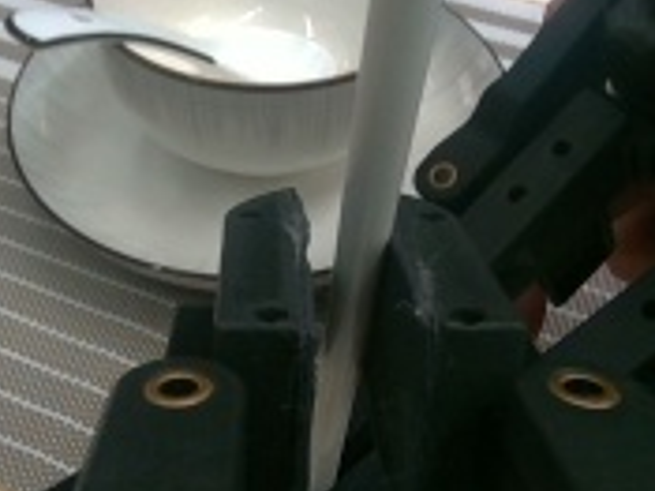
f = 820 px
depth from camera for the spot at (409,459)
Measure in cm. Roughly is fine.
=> 8 centimetres
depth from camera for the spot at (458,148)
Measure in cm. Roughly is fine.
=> 15 centimetres
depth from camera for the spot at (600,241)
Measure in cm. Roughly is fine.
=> 17 centimetres
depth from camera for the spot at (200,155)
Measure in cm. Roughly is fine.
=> 26 centimetres
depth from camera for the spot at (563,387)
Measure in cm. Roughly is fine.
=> 7 centimetres
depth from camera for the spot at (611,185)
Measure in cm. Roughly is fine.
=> 15 centimetres
